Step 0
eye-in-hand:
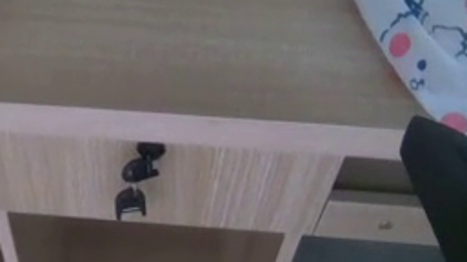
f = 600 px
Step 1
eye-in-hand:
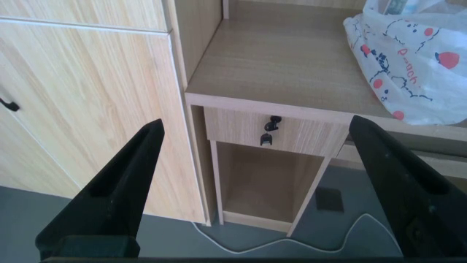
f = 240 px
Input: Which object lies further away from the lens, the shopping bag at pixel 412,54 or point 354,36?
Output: Point 354,36
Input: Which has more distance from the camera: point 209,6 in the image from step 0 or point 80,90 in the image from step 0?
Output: Point 209,6 in the image from step 0
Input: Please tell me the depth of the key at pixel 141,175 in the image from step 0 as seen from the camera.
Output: 442 mm
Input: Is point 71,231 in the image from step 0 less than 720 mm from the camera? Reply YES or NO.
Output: NO
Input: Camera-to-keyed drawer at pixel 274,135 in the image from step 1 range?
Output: 507 mm
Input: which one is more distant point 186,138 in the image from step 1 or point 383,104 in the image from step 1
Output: Point 186,138 in the image from step 1
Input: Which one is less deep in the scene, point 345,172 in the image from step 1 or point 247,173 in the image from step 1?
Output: Point 247,173 in the image from step 1
